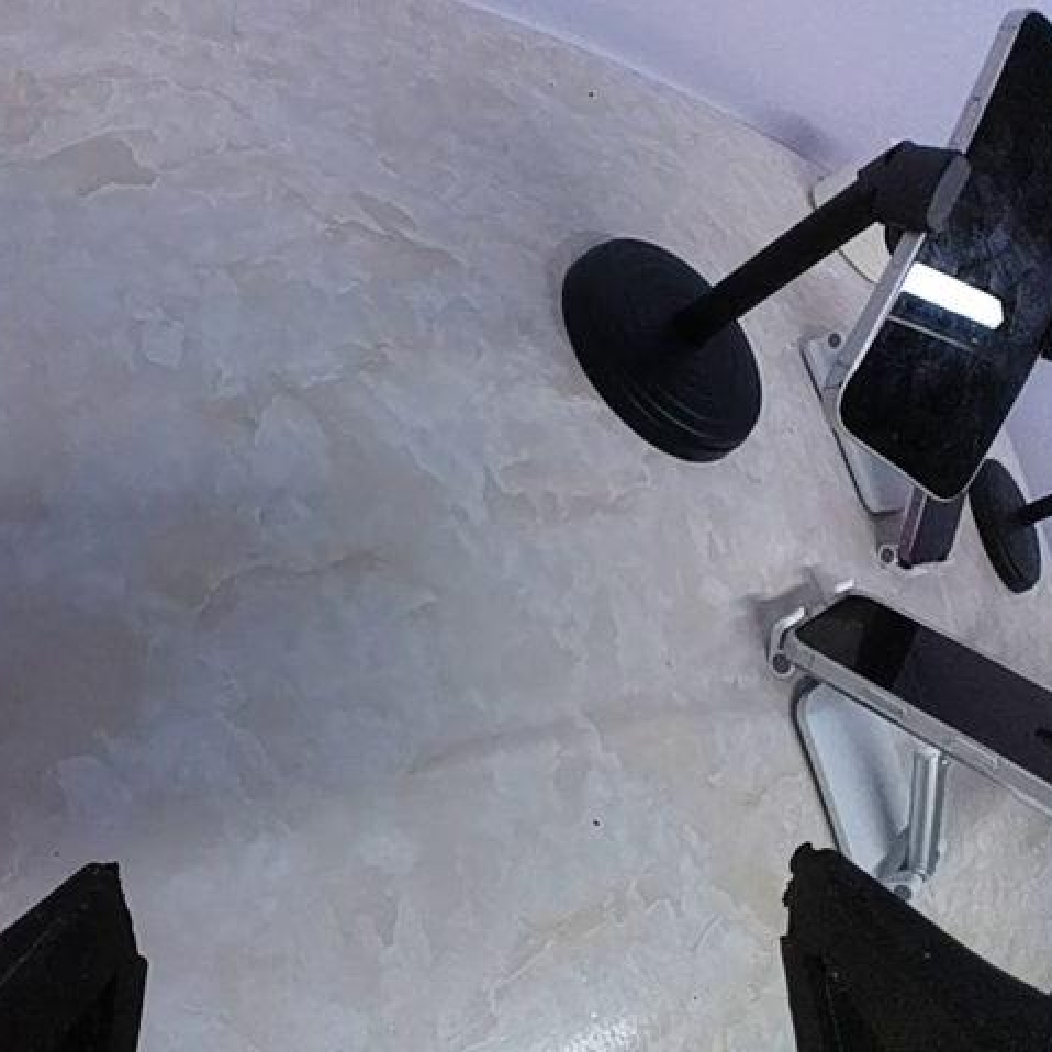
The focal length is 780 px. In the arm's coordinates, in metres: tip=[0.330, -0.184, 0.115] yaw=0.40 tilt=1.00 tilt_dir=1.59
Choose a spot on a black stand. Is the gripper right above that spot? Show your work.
Black stand: at (659, 343)
Spot straight below the gripper: (251, 887)
Gap right in the image ~ 0.155 m
Gap up in the image ~ 0.213 m
Image right, in the arm's axes = (cos(yaw), sin(yaw)) = (cos(0.40), sin(0.40)) = (0.921, 0.389)
Image up, in the arm's axes = (-sin(yaw), cos(yaw)) = (-0.389, 0.921)
Move = gap right * image right + gap up * image up = 0.155 * (0.921, 0.389) + 0.213 * (-0.389, 0.921) = (0.060, 0.256) m
Goal = tip + move = (0.330, -0.184) + (0.060, 0.256) = (0.390, 0.072) m
Distance to move = sqrt(0.060**2 + 0.256**2) = 0.263 m
Lined up (within 0.02 m)? 0.263 >= 0.02, so no
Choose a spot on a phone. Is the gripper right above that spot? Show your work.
Phone: at (1031, 739)
Spot straight below the gripper: (251, 887)
Gap right in the image ~ 0.255 m
Gap up in the image ~ 0.026 m
Image right, in the arm's axes = (cos(yaw), sin(yaw)) = (cos(0.40), sin(0.40)) = (0.921, 0.389)
Image up, in the arm's axes = (-sin(yaw), cos(yaw)) = (-0.389, 0.921)
Move = gap right * image right + gap up * image up = 0.255 * (0.921, 0.389) + 0.026 * (-0.389, 0.921) = (0.225, 0.123) m
Goal = tip + move = (0.330, -0.184) + (0.225, 0.123) = (0.555, -0.061) m
Distance to move = sqrt(0.225**2 + 0.123**2) = 0.256 m
Lined up (within 0.02 m)? 0.256 >= 0.02, so no
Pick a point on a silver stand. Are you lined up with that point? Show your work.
Silver stand: at (879, 778)
Spot straight below the gripper: (251, 887)
Gap right in the image ~ 0.293 m
Gap up in the image ~ 0.029 m
Image right, in the arm's axes = (cos(yaw), sin(yaw)) = (cos(0.40), sin(0.40)) = (0.921, 0.389)
Image up, in the arm's axes = (-sin(yaw), cos(yaw)) = (-0.389, 0.921)
Move = gap right * image right + gap up * image up = 0.293 * (0.921, 0.389) + 0.029 * (-0.389, 0.921) = (0.259, 0.141) m
Goal = tip + move = (0.330, -0.184) + (0.259, 0.141) = (0.589, -0.043) m
Distance to move = sqrt(0.259**2 + 0.141**2) = 0.295 m
Lined up (within 0.02 m)? 0.295 >= 0.02, so no
